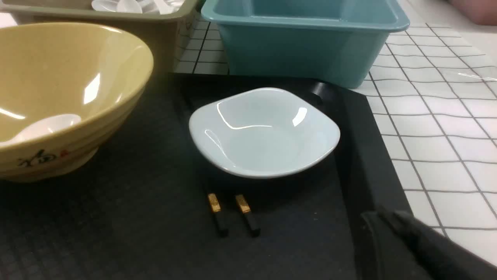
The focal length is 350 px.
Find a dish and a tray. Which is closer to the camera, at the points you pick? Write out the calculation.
Dish: at (264, 132), depth: about 37.0 cm
Tray: at (117, 217), depth: about 29.0 cm
Compare the depths: 29.0 < 37.0
Answer: tray
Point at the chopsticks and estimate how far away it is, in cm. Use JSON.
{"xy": [218, 220], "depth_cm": 28.4}
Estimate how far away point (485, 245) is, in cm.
27.6
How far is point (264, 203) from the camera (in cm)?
30.5
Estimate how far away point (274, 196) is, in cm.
31.2
